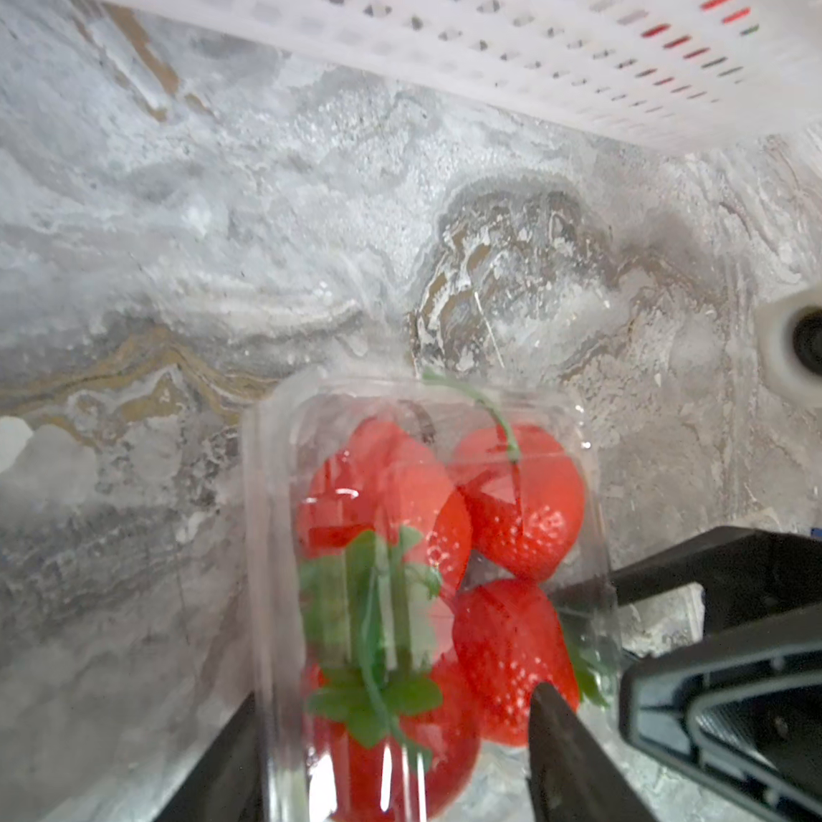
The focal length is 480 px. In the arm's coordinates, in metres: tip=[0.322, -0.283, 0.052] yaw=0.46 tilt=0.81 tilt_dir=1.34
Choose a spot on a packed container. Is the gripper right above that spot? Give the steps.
Packed container: at (266, 530)
Where the gripper would land: (403, 706)
Gap right in the image ≈ -0.017 m
Gap up in the image ≈ 0.031 m
Image right, in the arm's axes = (cos(yaw), sin(yaw)) = (cos(0.46), sin(0.46)) = (0.896, 0.444)
Image up, in the arm's axes = (-sin(yaw), cos(yaw)) = (-0.444, 0.896)
Move = gap right · image right + gap up · image up = -0.017 · (0.896, 0.444) + 0.031 · (-0.444, 0.896) = (-0.029, 0.020) m
New position = tip + move = (0.322, -0.283) + (-0.029, 0.020) = (0.293, -0.263) m
Length of the move = √((-0.029)² + 0.020²) = 0.035 m
Lined up (within 0.02 m)? 0.035 ≥ 0.02, so no
